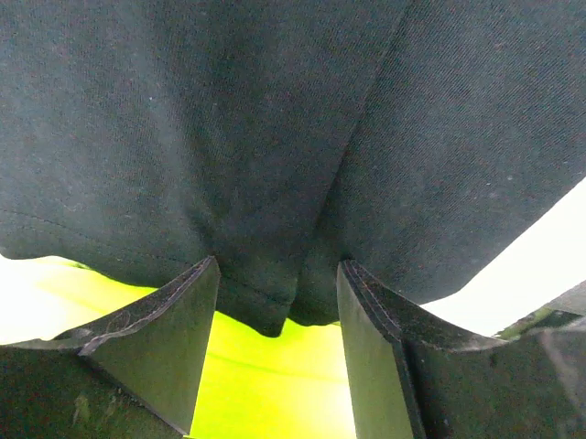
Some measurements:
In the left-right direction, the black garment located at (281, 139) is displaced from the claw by 0.002 m right.
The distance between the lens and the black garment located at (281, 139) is 0.113 m.
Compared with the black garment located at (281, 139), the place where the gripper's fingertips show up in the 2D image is lower.
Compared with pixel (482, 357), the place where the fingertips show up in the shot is higher.
